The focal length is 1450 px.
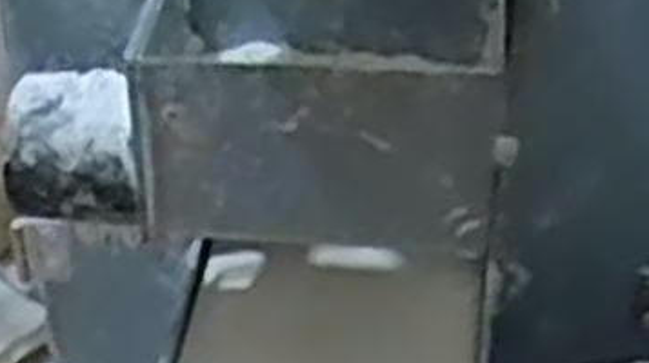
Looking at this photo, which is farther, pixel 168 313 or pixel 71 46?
pixel 168 313

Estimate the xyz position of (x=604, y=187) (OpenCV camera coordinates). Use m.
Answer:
(0.121, 0.003, 0.657)

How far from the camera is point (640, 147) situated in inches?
25.30

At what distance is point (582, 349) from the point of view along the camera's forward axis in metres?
0.693

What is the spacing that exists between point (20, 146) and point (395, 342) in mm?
206

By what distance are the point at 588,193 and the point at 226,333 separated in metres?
0.178

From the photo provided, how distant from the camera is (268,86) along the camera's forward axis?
52.0 centimetres

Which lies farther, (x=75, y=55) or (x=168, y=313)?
(x=168, y=313)

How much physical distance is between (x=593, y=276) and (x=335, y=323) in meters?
0.118

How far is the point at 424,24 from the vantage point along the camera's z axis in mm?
592

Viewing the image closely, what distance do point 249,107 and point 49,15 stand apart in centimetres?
14.6

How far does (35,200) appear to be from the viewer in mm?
574

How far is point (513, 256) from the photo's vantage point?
26.79 inches

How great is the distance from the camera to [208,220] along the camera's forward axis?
55.4 cm

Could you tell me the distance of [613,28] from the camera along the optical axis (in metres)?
0.605

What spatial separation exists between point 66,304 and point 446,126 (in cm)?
28.4

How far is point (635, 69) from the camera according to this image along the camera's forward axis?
618 mm

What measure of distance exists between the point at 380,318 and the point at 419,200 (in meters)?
0.147

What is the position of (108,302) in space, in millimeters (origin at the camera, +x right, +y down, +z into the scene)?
(-109, 61, 724)

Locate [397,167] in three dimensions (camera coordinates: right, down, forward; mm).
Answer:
(26, -5, 532)
